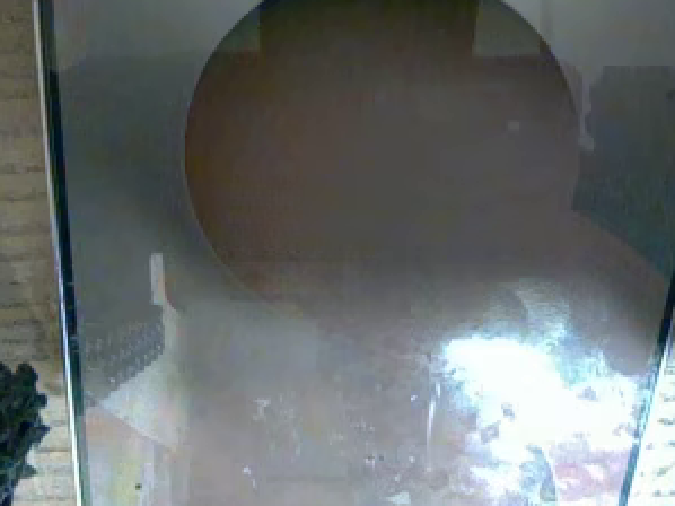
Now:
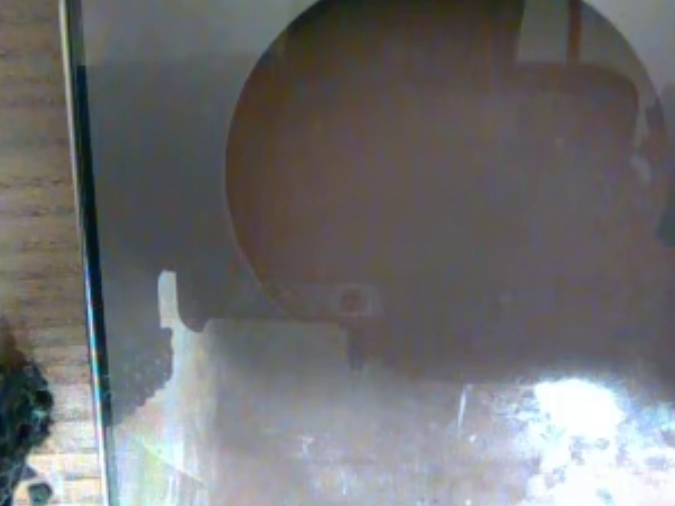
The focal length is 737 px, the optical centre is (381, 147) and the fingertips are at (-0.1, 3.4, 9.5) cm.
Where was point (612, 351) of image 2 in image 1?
[537, 314]
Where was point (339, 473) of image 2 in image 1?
[293, 434]
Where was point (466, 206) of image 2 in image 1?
[403, 185]
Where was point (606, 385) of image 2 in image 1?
[532, 345]
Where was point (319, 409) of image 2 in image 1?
[274, 375]
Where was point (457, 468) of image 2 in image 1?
[400, 426]
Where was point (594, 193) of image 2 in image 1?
[517, 171]
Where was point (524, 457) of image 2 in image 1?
[461, 414]
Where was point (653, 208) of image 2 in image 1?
[568, 184]
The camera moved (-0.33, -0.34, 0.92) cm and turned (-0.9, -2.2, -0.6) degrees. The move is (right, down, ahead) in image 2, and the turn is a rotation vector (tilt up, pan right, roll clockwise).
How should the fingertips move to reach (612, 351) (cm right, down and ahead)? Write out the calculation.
In image 1: (537, 314)
Lens distortion: small
Corrected for the turn = (537, 314) rotated by (0.9, 2.2, 0.6) degrees = (565, 305)
Disparity in x = 565 - 612 = -47 px
Pixels from centre = 565 - 381 = 184 px
Depth = (focal length * move right - pixels from centre * move ahead) / disparity = (737 * (-0.33) - 184 * 0.92) / (-47) = (-243.21 - 169.28) / (-47) = -412.49 / (-47) = 8.8 cm
Right of the camera = (x - centre x) * depth / focal length = (612 - 381) * 8.8 / 737 = 2.8 cm
Down from the camera = (y - centre y) * depth / focal length = (351 - 147) * 8.8 / 737 = 2.4 cm
From the fingertips = (right, down, depth) - fingertips = (2.8, 2.4, 8.8) - (-0.1, 3.4, 9.5) = (2.9, -1.0, -0.7) cm
Is that point where the fingertips would close? maybe
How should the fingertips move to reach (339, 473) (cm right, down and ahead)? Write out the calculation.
In image 1: (293, 434)
Lens distortion: small
Corrected for the turn = (293, 434) rotated by (0.9, 2.2, 0.6) degrees = (319, 419)
Disparity in y = 419 - 473 = -54 px
Pixels from centre = 419 - 147 = 272 px
Depth = (focal length * move down - pixels from centre * move ahead) / disparity = (737 * (-0.34) - 272 * 0.92) / (-54) = (-250.58 - 250.24) / (-54) = -500.82 / (-54) = 9.3 cm
Right of the camera = (x - centre x) * depth / focal length = (339 - 381) * 9.3 / 737 = -0.5 cm
Down from the camera = (y - centre y) * depth / focal length = (473 - 147) * 9.3 / 737 = 4.1 cm
From the fingertips = (right, down, depth) - fingertips = (-0.5, 4.1, 9.3) - (-0.1, 3.4, 9.5) = (-0.4, 0.7, -0.2) cm
Is that point where the fingertips would close? yes
